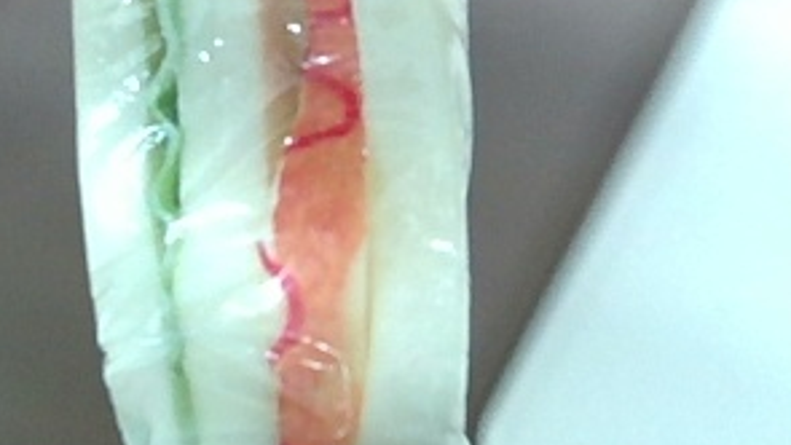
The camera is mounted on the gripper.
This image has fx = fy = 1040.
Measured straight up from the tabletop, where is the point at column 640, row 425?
About 0.0 in.

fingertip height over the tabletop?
About 9.6 in.

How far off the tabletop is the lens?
About 15.1 in.

